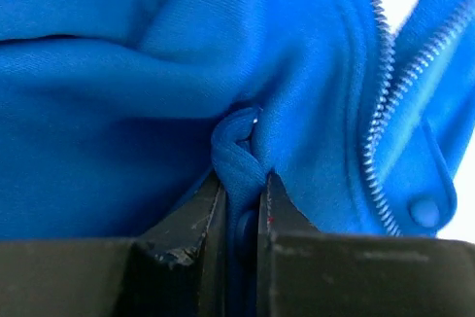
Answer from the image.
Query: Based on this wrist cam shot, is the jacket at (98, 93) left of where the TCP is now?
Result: yep
